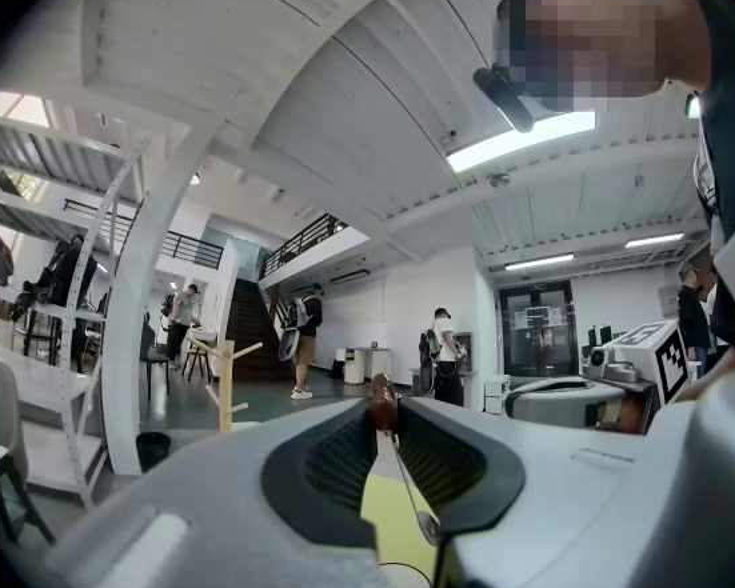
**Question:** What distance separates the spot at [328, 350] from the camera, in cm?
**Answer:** 546.7 centimeters

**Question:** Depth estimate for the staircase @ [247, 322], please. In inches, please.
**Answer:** 198.6 inches

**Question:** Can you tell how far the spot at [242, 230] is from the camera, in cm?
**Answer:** 763.7 centimeters

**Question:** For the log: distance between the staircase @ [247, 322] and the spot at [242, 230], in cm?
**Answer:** 472.7 centimeters

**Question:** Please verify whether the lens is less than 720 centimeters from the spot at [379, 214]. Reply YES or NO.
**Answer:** YES

